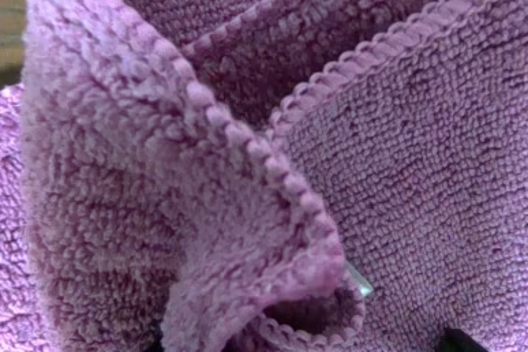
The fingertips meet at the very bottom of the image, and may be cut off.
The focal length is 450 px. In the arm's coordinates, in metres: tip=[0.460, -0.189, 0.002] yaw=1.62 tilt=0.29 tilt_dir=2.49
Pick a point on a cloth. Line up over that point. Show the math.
Cloth: pixel (291, 109)
Where the gripper would land: (309, 349)
Offset right in the image ≈ -0.004 m
Offset up in the image ≈ 0.051 m
Image right, in the arm's axes = (cos(yaw), sin(yaw)) = (cos(1.62), sin(1.62)) = (-0.049, 0.999)
Image up, in the arm's axes = (-sin(yaw), cos(yaw)) = (-0.999, -0.049)
Move = offset right * image right + offset up * image up = -0.004 * (-0.049, 0.999) + 0.051 * (-0.999, -0.049) = (-0.051, -0.006) m
New position = tip + move = (0.460, -0.189) + (-0.051, -0.006) = (0.409, -0.195) m
Length of the move = sqrt((-0.051)^2 + (-0.006)^2) = 0.051 m
Lined up already (within 0.02 m)? 0.051 >= 0.02, so no
